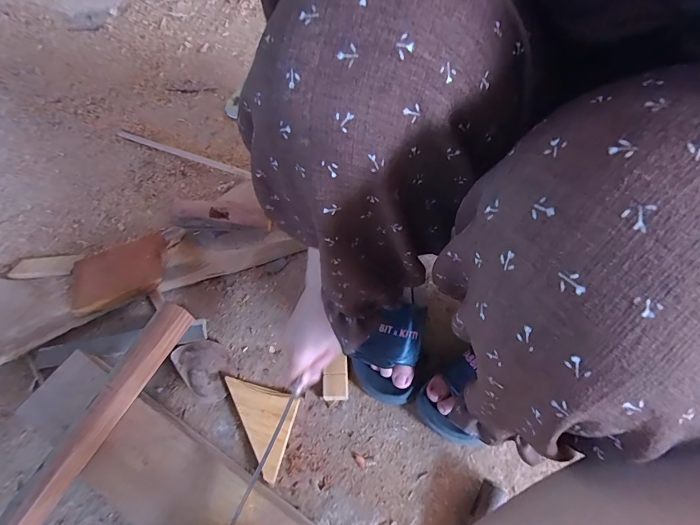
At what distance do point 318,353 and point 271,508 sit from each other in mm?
175

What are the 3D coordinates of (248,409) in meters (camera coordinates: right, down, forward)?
(-0.140, 0.204, 0.510)

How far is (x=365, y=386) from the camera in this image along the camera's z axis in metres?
0.507

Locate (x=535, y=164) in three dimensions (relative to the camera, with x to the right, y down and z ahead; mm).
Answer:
(57, -30, 114)

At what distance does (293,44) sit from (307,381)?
14.60 inches

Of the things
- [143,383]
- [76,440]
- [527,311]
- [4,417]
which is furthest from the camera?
[4,417]

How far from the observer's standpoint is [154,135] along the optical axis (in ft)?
2.744

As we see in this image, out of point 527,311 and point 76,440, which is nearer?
point 527,311

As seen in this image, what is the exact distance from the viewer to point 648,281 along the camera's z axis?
0.091 meters

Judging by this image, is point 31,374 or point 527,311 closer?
point 527,311

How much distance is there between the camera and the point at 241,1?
1142 millimetres

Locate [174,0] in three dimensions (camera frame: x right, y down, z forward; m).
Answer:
(-0.551, -0.825, 1.158)

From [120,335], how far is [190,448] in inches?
9.58

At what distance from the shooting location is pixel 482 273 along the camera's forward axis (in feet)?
0.420

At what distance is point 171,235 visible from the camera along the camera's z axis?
0.656m

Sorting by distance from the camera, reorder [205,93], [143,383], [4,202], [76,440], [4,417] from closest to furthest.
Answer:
1. [76,440]
2. [143,383]
3. [4,417]
4. [4,202]
5. [205,93]

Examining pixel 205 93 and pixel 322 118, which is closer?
pixel 322 118

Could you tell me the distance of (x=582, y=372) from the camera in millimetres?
103

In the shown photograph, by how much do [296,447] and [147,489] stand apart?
7.04 inches

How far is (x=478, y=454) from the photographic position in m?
0.478

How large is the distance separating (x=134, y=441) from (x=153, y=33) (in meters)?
1.121

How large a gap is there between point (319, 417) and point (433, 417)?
157mm

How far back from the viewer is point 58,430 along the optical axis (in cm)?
44.7
